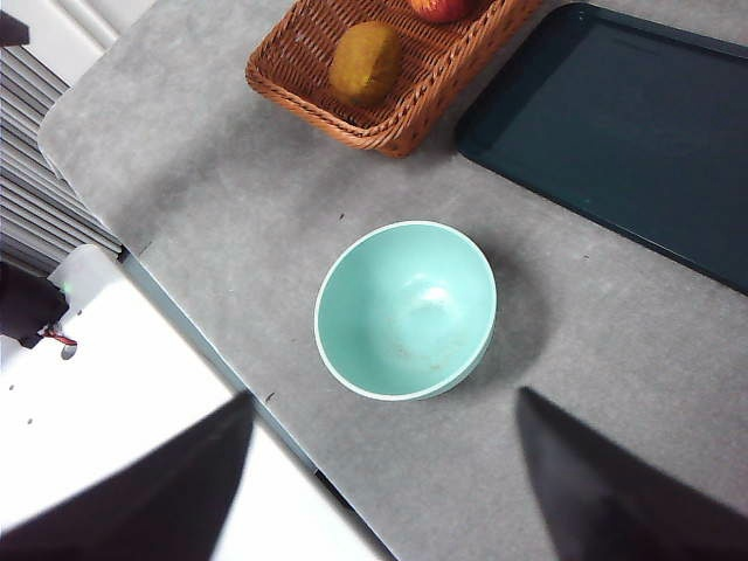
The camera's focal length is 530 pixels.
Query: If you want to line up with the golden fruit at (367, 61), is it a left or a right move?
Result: Left, as far as I can tell.
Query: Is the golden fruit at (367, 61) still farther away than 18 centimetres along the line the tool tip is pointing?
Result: yep
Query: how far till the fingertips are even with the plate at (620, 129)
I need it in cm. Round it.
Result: 29 centimetres ahead.
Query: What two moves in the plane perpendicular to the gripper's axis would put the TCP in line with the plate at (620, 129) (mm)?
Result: To center the plate at (620, 129) on the tool axis, the gripper moves 169 millimetres to the right and 35 millimetres up.
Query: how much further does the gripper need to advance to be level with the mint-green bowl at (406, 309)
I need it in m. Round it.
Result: 0.24 metres or so.
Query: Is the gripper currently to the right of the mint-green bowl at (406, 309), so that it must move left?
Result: nope
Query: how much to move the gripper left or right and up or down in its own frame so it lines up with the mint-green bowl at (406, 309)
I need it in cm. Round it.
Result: You'd move 2 centimetres to the right and 9 centimetres down.
